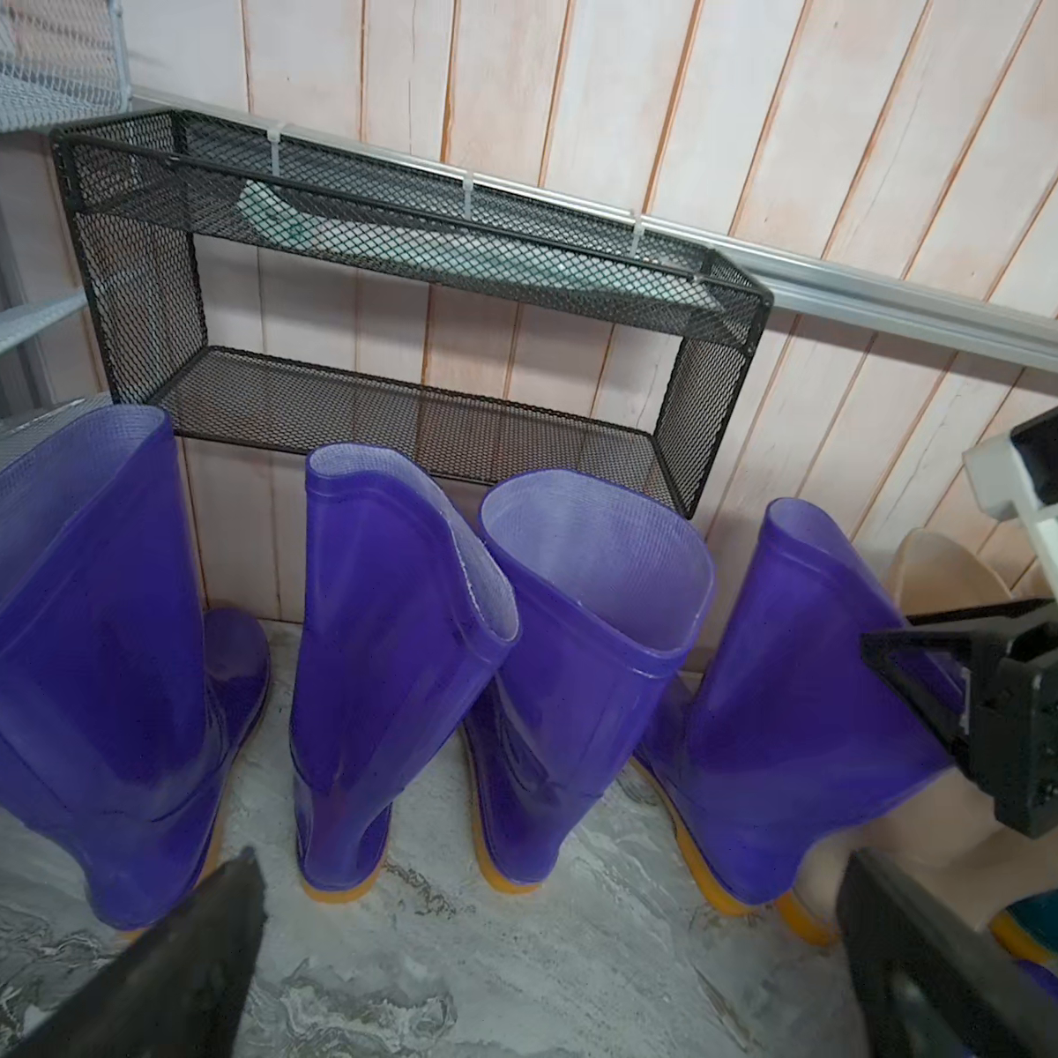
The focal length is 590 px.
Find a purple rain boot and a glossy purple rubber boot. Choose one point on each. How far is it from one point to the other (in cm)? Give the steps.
Purple rain boot: pixel (552, 718), depth: about 31.2 cm
Glossy purple rubber boot: pixel (34, 644), depth: about 21.3 cm
Gap across the image: about 19.4 cm
Depth gap = 31.2 - 21.3 = 9.9 cm
Straight-line distance = sqrt(gap across the image^2 + depth gap^2) = sqrt(19.4^2 + 9.9^2) = 21.8 cm
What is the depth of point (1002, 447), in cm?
20.5
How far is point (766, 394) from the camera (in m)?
0.489
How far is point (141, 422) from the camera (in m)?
0.297
